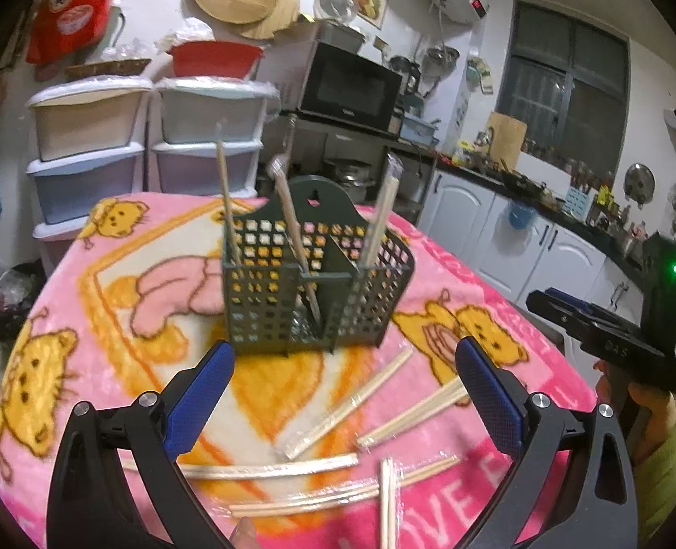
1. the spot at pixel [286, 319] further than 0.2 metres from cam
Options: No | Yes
Yes
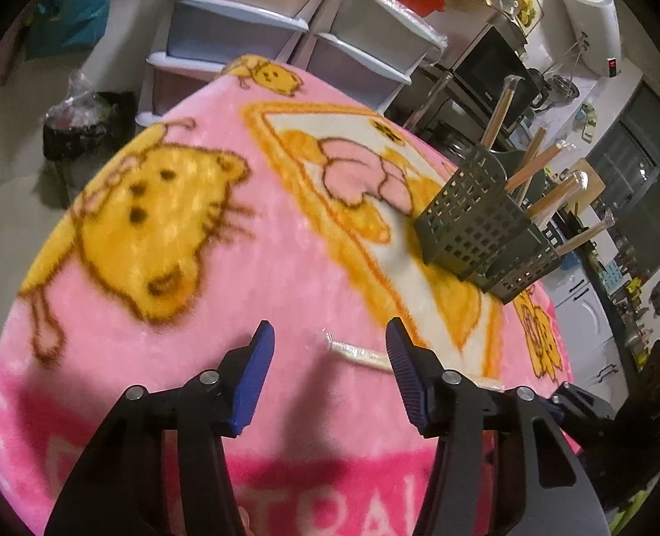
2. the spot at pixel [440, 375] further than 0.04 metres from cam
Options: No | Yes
Yes
